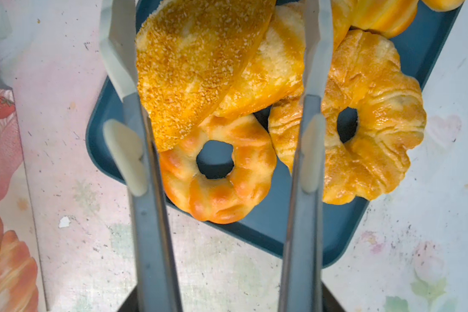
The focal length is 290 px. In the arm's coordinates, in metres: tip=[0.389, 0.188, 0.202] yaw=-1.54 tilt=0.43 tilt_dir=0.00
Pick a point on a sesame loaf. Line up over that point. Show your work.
Sesame loaf: pixel (203, 40)
Spot straight below the gripper: (219, 183)
Gap right in the picture ≈ -0.010 m
Gap up in the picture ≈ 0.098 m
Picture right, in the arm's axes = (cos(yaw), sin(yaw)) = (cos(-1.54), sin(-1.54)) = (0.031, -1.000)
Picture up, in the arm's axes = (-sin(yaw), cos(yaw)) = (1.000, 0.031)
Move = gap right × picture right + gap up × picture up = -0.010 × (0.031, -1.000) + 0.098 × (1.000, 0.031) = (0.098, 0.013) m
New position = tip + move = (0.389, 0.188) + (0.098, 0.013) = (0.487, 0.201) m
Distance to move = √(0.098² + 0.013²) = 0.099 m
Lined up to begin with (within 0.02 m)? 0.099 ≥ 0.02, so no
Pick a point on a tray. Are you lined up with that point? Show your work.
Tray: pixel (265, 222)
Spot straight below the gripper: (219, 183)
Gap right in the picture ≈ 0.045 m
Gap up in the picture ≈ -0.042 m
Picture right, in the arm's axes = (cos(yaw), sin(yaw)) = (cos(-1.54), sin(-1.54)) = (0.031, -1.000)
Picture up, in the arm's axes = (-sin(yaw), cos(yaw)) = (1.000, 0.031)
Move = gap right × picture right + gap up × picture up = 0.045 × (0.031, -1.000) + (-0.042) × (1.000, 0.031) = (-0.041, -0.046) m
New position = tip + move = (0.389, 0.188) + (-0.041, -0.046) = (0.348, 0.142) m
Distance to move = √((-0.041)² + (-0.046)²) = 0.062 m
Lined up (within 0.02 m)? 0.062 ≥ 0.02, so no
